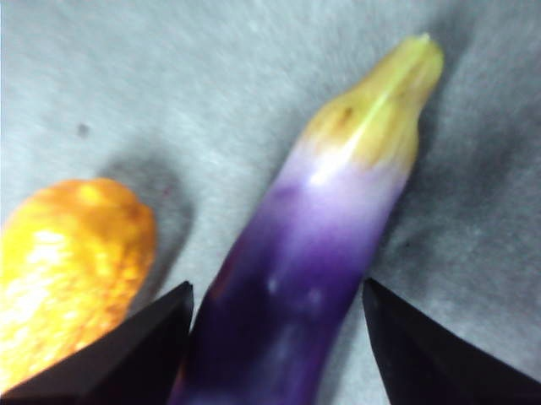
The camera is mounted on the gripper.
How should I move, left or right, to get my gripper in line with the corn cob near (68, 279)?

left

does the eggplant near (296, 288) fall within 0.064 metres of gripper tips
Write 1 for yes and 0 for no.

1

